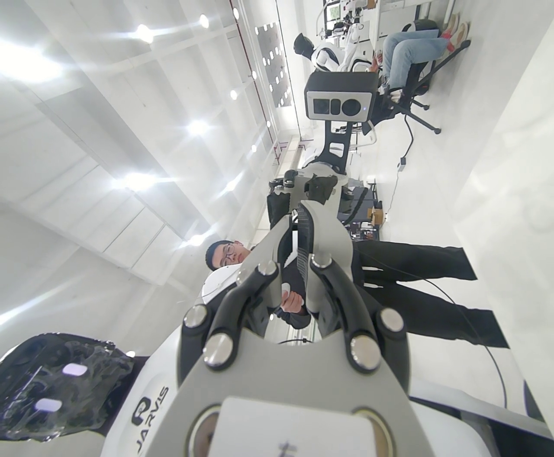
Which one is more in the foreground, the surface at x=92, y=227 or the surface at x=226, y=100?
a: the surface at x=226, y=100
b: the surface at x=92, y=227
b
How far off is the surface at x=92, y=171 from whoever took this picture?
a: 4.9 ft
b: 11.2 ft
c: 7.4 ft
c
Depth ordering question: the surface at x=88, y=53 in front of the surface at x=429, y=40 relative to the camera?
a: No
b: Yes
a
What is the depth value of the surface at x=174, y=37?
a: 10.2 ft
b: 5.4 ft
a
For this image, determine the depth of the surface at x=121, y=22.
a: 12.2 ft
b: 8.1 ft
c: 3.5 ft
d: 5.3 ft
b
